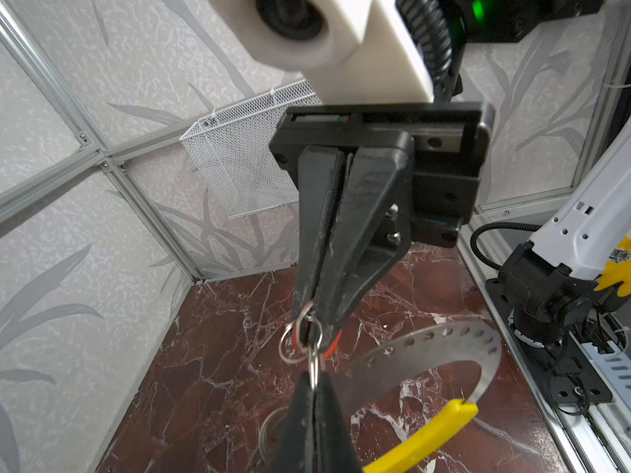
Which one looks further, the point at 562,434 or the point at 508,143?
the point at 508,143

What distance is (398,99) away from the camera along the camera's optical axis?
4.53 inches

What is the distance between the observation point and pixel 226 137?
0.513 m

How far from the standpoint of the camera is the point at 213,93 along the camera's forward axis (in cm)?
53.8

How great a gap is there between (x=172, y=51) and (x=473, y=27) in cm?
54.3

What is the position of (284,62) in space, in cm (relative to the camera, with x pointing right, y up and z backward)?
(-0.9, 4.9, -7.9)

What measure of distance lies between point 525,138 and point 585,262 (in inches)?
14.51

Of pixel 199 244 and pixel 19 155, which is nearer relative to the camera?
pixel 19 155

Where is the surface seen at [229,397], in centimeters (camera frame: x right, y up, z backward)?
(-15.7, -27.5, -48.6)

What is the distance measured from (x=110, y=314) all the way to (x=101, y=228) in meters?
0.180

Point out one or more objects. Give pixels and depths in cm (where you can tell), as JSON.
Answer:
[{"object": "split ring", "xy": [320, 334]}, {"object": "tabletop", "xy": [225, 368], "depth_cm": 53.6}]

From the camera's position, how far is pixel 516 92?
1.658ft

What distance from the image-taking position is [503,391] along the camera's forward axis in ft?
1.218

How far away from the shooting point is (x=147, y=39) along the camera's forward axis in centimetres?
49.1

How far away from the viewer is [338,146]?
0.384 feet

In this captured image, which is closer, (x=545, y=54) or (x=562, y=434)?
(x=562, y=434)

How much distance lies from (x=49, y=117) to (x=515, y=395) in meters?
0.926

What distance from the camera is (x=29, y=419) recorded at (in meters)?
0.428
